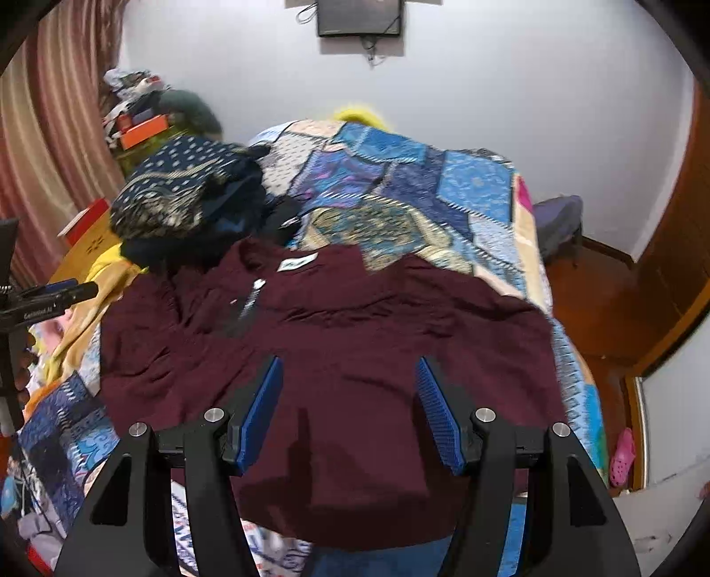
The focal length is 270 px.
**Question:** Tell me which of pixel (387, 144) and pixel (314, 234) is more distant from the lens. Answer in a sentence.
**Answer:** That would be pixel (387, 144).

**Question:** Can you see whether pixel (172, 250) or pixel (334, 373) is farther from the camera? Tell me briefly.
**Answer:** Pixel (172, 250).

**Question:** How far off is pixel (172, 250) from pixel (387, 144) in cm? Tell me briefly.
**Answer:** Close to 57.5 cm.

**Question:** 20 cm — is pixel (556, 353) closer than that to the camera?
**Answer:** no

